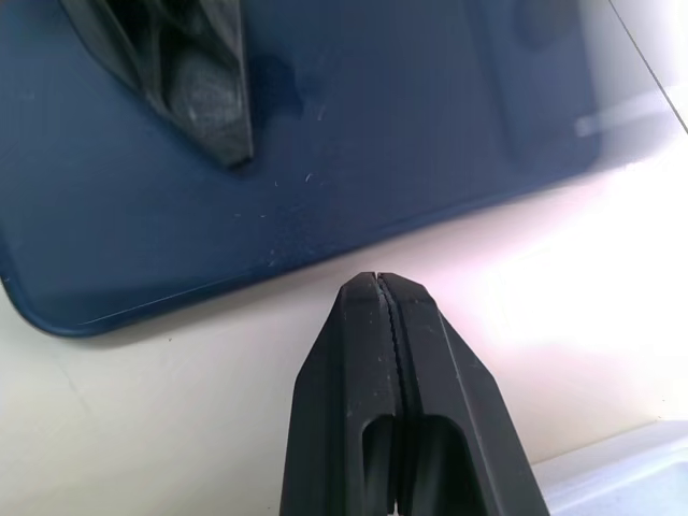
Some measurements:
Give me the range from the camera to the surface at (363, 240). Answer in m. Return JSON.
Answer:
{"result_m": 0.101}
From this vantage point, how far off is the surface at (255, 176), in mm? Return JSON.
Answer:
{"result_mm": 100}
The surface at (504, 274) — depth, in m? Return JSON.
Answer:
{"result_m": 0.120}
